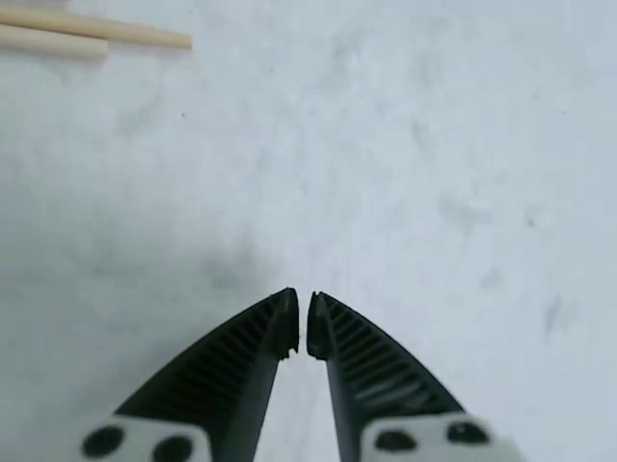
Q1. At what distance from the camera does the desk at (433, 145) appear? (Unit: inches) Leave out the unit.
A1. 5.9

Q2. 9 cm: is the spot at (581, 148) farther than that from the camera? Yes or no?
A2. yes

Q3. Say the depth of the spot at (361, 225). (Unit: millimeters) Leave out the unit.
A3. 138

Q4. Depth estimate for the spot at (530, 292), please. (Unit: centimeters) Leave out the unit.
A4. 16.3

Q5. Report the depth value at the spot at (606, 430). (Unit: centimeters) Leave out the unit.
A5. 17.6

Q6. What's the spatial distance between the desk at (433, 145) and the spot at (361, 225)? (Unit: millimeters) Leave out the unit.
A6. 39

